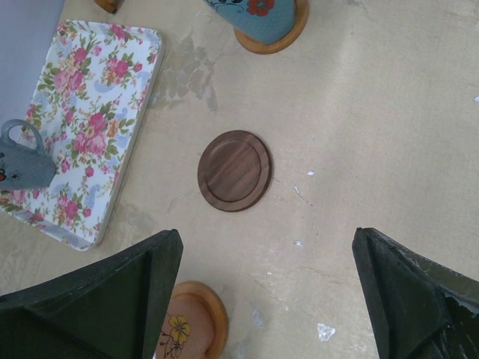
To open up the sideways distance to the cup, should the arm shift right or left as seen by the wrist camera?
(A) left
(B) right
B
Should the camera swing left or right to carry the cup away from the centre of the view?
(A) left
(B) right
B
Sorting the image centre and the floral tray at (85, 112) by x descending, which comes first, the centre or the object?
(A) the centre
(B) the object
A
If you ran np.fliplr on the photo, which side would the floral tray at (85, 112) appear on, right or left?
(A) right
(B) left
A
